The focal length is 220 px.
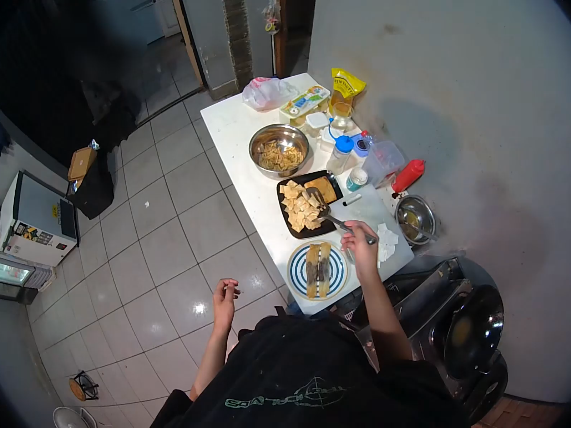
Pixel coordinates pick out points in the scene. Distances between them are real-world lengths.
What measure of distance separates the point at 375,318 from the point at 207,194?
1.446 meters

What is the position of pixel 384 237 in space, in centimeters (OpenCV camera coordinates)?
(31.4, 7.5, 64.6)

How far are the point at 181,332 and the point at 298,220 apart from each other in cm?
118.5

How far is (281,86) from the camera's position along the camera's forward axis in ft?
2.870

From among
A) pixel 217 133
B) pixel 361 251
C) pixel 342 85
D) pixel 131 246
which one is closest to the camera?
pixel 361 251

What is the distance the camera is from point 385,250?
2.063 ft

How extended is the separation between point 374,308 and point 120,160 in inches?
88.48

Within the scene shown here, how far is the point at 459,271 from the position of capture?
639 millimetres

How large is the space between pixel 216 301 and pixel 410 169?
0.721 m

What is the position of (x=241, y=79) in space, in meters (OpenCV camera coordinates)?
(-0.401, -1.199, 1.676)

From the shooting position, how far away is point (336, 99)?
809mm

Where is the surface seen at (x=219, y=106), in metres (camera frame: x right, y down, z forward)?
(-0.300, -0.487, 0.886)

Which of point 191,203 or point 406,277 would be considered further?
point 191,203

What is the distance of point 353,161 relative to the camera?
0.838 m

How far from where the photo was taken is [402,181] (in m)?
0.738

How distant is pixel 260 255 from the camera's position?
4.759ft

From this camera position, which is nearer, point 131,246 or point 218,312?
point 218,312

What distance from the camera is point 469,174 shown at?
1.603 feet

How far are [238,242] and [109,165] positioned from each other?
158.3 cm

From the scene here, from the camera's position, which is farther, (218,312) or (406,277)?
(406,277)

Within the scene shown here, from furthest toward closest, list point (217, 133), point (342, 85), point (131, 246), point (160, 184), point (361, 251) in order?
point (160, 184) → point (131, 246) → point (217, 133) → point (342, 85) → point (361, 251)

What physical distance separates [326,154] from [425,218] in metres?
0.471

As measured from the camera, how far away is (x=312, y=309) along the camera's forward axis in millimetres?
673
